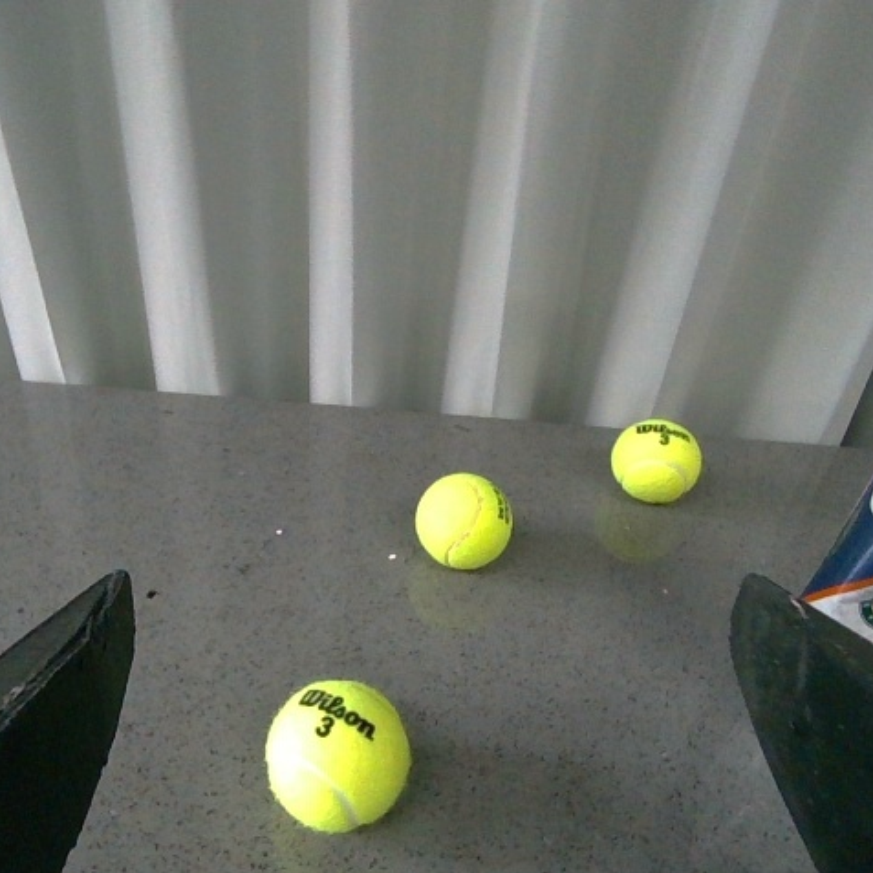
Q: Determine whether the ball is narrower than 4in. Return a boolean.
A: True
